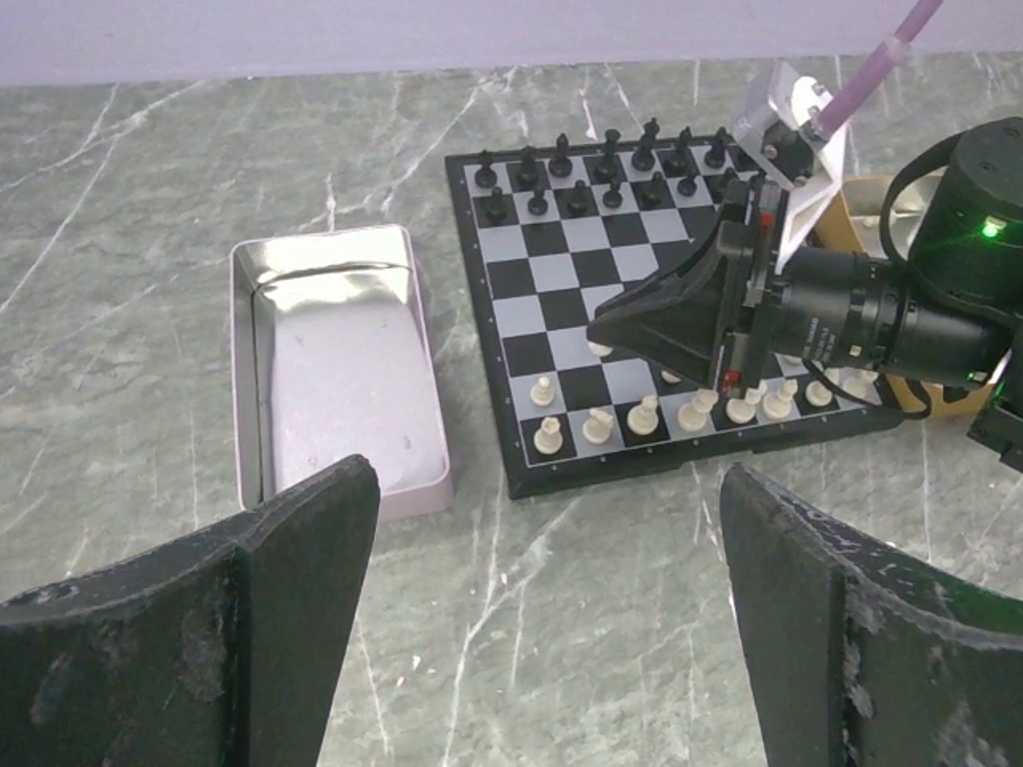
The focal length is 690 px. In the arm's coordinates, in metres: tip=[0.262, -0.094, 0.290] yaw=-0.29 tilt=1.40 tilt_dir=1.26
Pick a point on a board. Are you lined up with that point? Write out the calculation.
Board: pixel (550, 262)
Where the gripper would land if it went straight down: (502, 658)
Gap right in the picture ~ 0.017 m
Gap up in the picture ~ 0.271 m
Picture right, in the arm's axes = (cos(yaw), sin(yaw)) = (cos(-0.29), sin(-0.29)) = (0.958, -0.286)
Picture up, in the arm's axes = (-sin(yaw), cos(yaw)) = (0.286, 0.958)
Move = gap right * picture right + gap up * picture up = 0.017 * (0.958, -0.286) + 0.271 * (0.286, 0.958) = (0.094, 0.255) m
New position = tip + move = (0.262, -0.094) + (0.094, 0.255) = (0.356, 0.161) m
Length of the move = sqrt(0.094**2 + 0.255**2) = 0.272 m
Lined up (within 0.02 m)? 0.272 >= 0.02, so no
